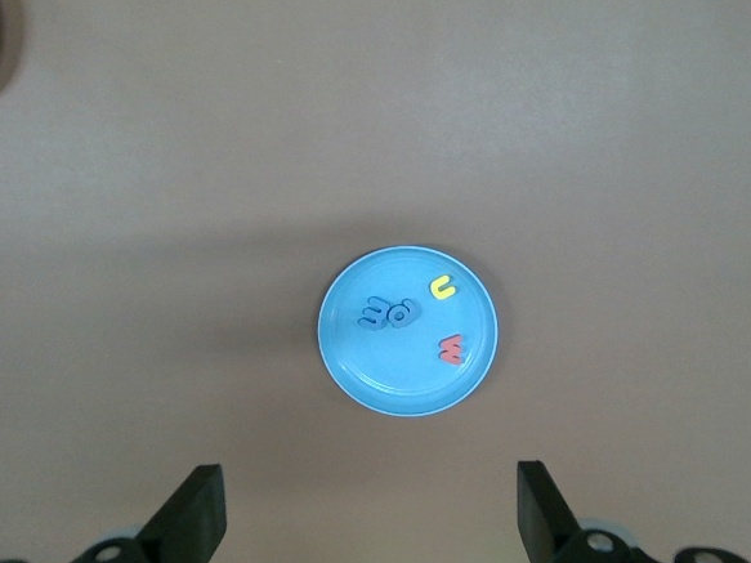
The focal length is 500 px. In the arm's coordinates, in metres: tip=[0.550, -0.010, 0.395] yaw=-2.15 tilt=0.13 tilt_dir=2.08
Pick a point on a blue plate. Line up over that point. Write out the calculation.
Blue plate: at (408, 331)
Spot straight below the gripper: (413, 258)
Gap right in the image ≈ -0.006 m
Gap up in the image ≈ -0.086 m
Image right, in the arm's axes = (cos(yaw), sin(yaw)) = (cos(-2.15), sin(-2.15)) = (-0.547, -0.837)
Image up, in the arm's axes = (-sin(yaw), cos(yaw)) = (0.837, -0.547)
Move = gap right × image right + gap up × image up = -0.006 × (-0.547, -0.837) + (-0.086) × (0.837, -0.547) = (-0.069, 0.052) m
Goal = tip + move = (0.550, -0.010) + (-0.069, 0.052) = (0.481, 0.042) m
Length of the move = √((-0.069)² + 0.052²) = 0.086 m
Already lined up (within 0.02 m)? 0.086 ≥ 0.02, so no
